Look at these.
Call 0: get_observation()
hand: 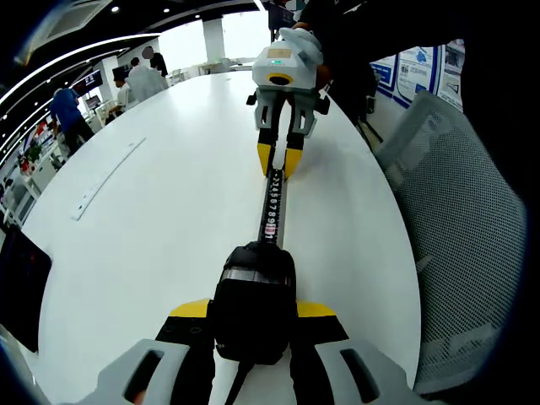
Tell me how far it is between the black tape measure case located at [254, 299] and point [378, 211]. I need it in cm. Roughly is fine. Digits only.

23

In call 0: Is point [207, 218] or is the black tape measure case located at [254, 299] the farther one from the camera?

point [207, 218]

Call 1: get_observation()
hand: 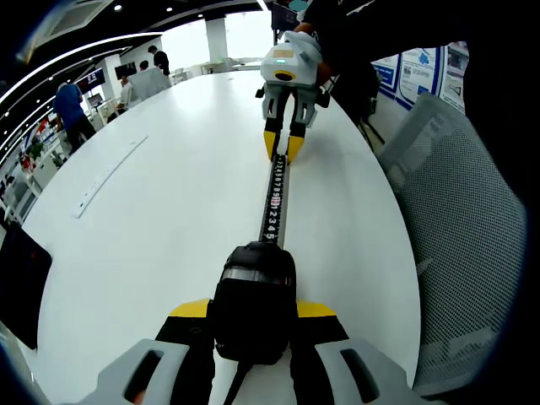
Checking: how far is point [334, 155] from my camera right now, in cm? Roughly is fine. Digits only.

31

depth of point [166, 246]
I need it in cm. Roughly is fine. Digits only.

19

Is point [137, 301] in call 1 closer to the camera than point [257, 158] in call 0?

Yep.

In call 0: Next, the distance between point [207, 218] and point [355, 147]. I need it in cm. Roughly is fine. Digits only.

33

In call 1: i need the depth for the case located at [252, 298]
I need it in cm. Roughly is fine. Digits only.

8

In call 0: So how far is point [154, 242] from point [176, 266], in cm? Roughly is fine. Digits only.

5

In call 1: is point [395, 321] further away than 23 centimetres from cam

Nope.

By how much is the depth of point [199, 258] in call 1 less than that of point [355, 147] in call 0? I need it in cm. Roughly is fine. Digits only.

15

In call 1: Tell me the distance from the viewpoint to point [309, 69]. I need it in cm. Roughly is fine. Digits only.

17

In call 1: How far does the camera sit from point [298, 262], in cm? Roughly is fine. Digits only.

18

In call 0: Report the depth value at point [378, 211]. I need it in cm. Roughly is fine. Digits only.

22

